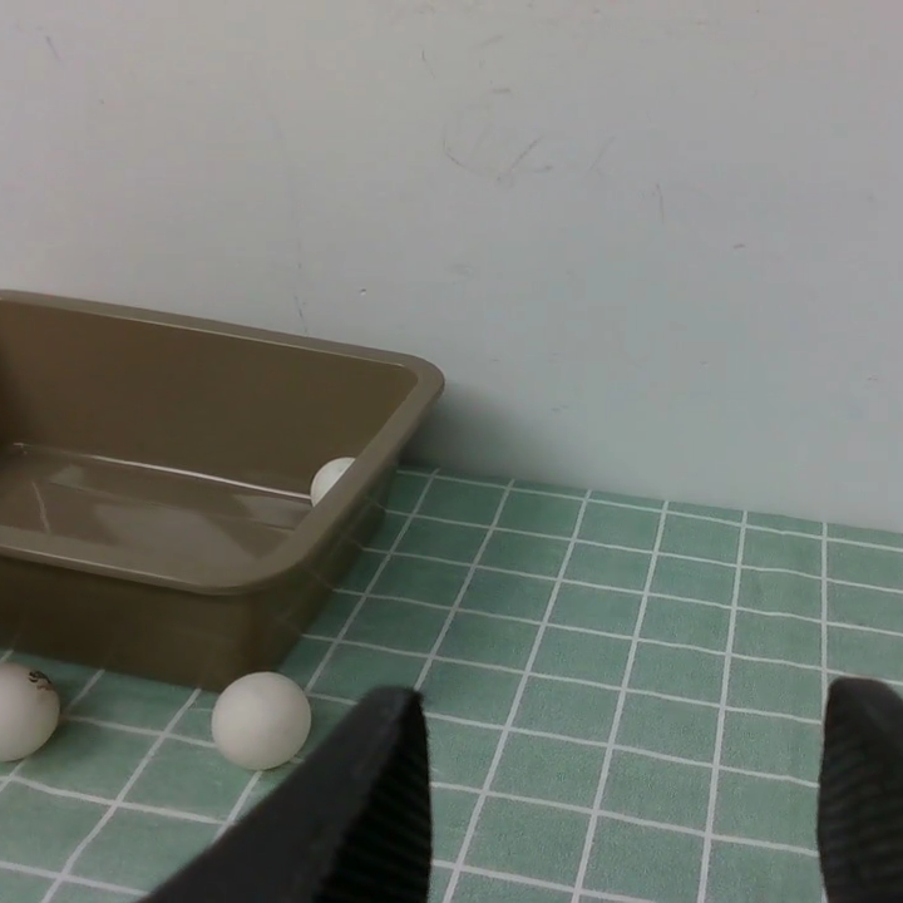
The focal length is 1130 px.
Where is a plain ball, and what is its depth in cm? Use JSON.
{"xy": [262, 706], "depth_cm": 47.5}
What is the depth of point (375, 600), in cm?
59.6
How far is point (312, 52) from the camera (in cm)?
59.5
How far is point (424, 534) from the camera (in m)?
0.650
